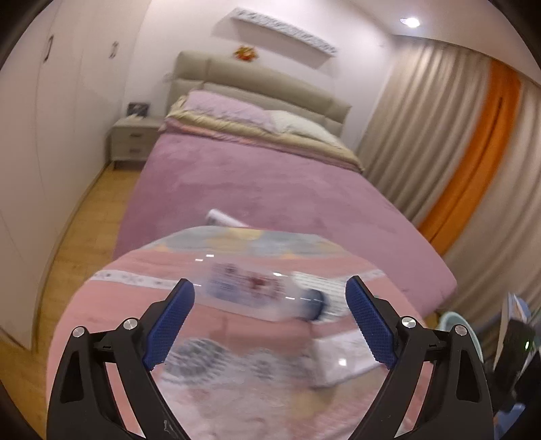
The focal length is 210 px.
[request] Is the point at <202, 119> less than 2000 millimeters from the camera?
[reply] Yes.
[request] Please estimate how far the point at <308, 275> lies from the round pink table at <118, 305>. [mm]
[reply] 252 millimeters.
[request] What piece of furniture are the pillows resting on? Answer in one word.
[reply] Bed
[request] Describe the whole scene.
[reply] A bedroom has a large bed with a mauve cover and a padded headboard, with a small nightstand beside it and grey and orange curtains on the right. In front of the bed is a pink surface with several blurry items lying on it. Two dark gripper fingers reach in from the bottom of the view.
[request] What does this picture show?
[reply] It shows a bedroom seen from a gripper's camera, with a pink surface holding a few items in front of a made bed.
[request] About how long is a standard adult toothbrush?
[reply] A standard adult toothbrush is about 18 to 19 centimetres long.
